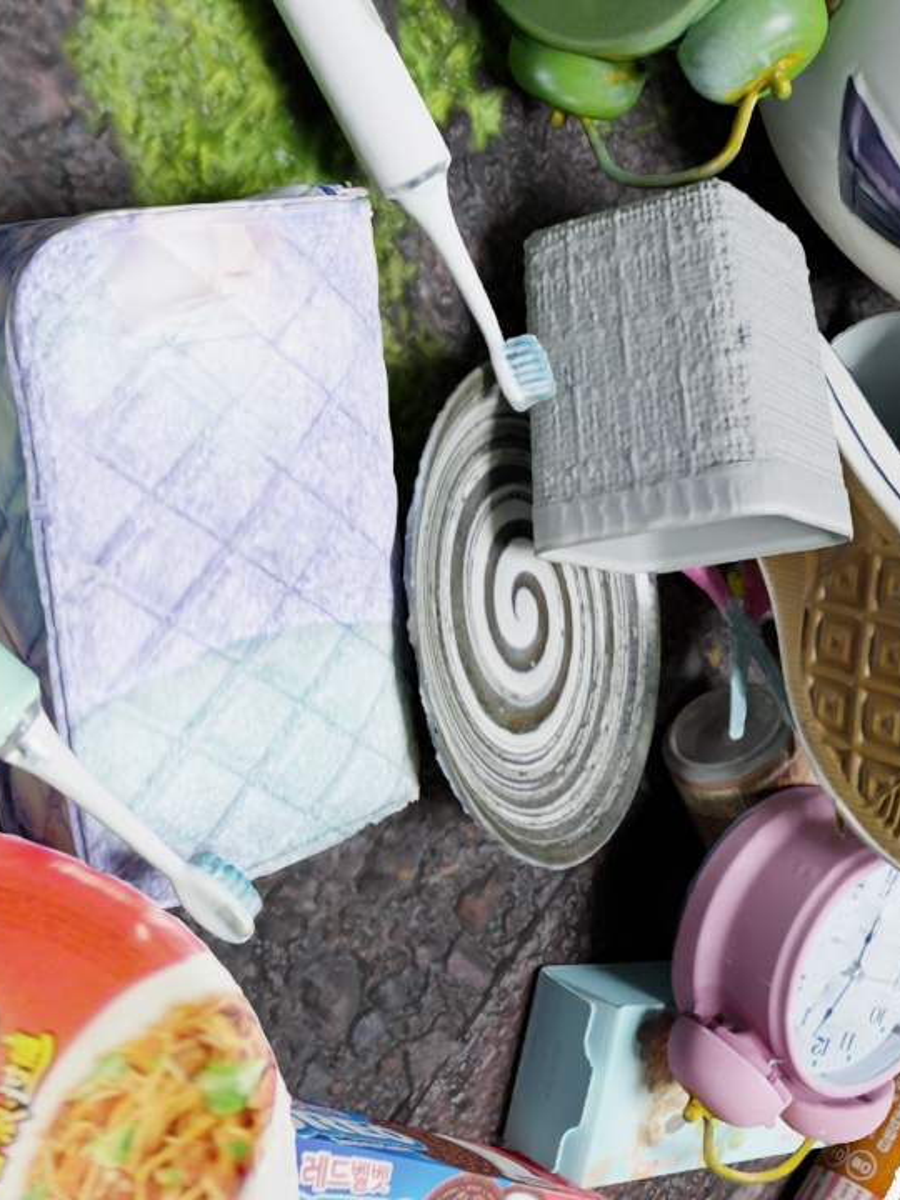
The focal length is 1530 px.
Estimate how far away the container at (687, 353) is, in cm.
52.9
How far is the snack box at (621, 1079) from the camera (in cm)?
65.8
